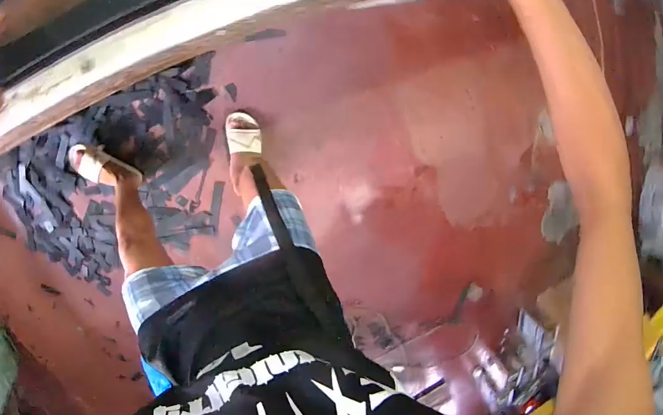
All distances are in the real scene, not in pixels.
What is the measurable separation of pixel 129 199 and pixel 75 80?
28.06 inches

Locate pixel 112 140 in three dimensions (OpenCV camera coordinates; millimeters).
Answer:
(-673, -206, 1042)

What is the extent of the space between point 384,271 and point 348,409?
1239mm

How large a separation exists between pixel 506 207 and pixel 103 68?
1585mm

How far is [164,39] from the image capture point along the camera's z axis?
32.2 cm

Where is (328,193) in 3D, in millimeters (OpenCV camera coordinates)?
(-9, -48, 1336)

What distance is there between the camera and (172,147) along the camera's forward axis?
111.3 centimetres

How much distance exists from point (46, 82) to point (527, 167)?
5.514ft

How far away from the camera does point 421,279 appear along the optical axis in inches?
61.51

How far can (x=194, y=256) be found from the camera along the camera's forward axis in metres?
1.223

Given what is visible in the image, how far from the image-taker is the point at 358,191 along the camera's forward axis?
1350 mm

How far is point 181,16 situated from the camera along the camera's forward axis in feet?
1.019

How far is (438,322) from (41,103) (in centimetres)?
172.4

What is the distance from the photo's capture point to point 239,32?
1047 mm

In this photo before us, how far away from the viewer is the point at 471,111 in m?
1.349

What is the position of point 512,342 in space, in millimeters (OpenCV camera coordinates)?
(1004, 715, 1816)

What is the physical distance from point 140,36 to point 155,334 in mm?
434

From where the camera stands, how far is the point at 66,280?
117.4 cm
